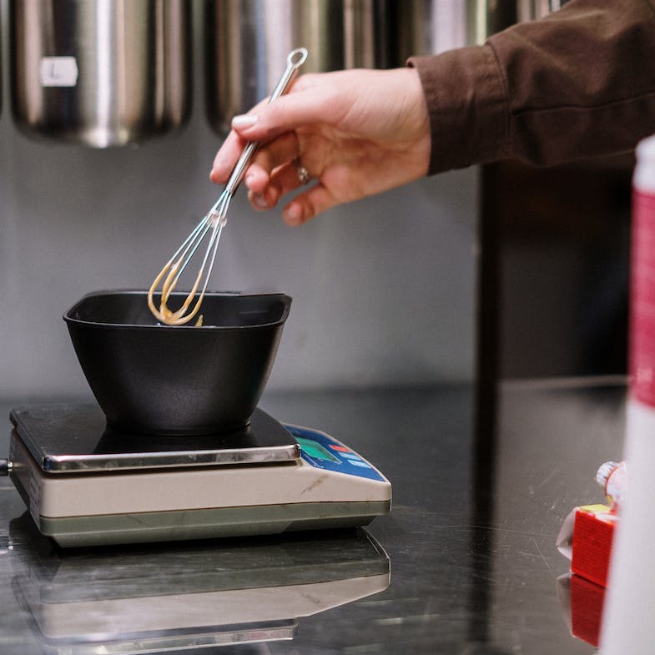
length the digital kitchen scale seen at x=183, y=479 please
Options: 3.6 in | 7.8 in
7.8 in

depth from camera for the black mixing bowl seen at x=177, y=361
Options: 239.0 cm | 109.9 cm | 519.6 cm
109.9 cm

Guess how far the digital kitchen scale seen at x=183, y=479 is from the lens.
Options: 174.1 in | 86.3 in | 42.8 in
42.8 in

